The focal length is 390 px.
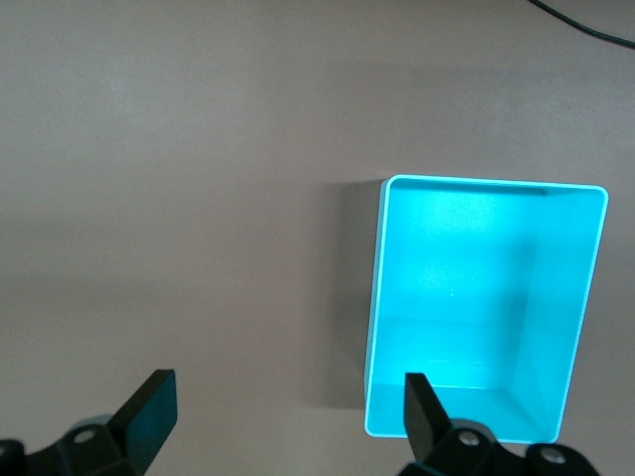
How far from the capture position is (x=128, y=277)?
1.694ft

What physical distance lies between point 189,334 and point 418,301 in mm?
313

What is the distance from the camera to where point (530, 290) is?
514 mm

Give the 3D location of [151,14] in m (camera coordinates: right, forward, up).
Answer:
(-0.195, 0.454, 0.262)

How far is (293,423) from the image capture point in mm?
556

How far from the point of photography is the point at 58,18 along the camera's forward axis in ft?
1.498

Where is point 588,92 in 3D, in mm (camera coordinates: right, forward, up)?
(327, 464, 176)

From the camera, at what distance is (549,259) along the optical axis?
479 mm

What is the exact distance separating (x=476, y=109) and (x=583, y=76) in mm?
131

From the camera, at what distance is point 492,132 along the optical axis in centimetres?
47.5

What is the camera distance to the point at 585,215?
0.423 m

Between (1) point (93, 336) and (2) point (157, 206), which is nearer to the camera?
(2) point (157, 206)

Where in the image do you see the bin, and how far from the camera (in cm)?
[480,303], 51.9 cm

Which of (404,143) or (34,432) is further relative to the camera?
(34,432)

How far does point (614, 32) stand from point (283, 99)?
0.396m

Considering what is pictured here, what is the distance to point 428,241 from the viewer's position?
1.652ft

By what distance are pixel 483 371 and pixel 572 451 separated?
491 mm

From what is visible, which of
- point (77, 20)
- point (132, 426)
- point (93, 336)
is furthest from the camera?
point (93, 336)
